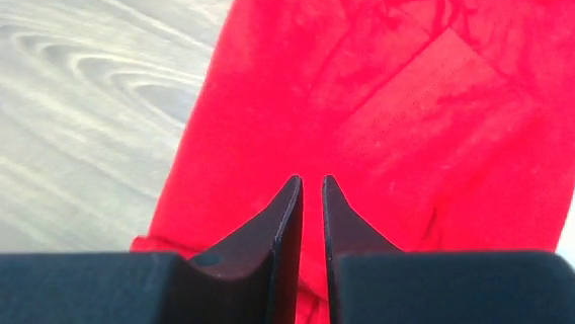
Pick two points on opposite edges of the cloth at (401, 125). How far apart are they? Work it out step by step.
True size: about 24.2 cm
Endpoints: (214, 54), (572, 190)
Apparent size = sqrt((572 - 214)^2 + (190 - 54)^2) = 383 px
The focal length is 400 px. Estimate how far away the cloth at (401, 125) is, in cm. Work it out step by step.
Distance from the camera = focal length * true size / apparent size = 400 * 24.2 / 383 = 25.3 cm
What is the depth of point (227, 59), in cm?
27.6
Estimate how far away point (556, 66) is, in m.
0.23
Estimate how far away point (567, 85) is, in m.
0.23
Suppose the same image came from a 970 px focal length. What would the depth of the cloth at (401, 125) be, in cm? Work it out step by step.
Distance from the camera = focal length * true size / apparent size = 970 * 24.2 / 383 = 61.3 cm
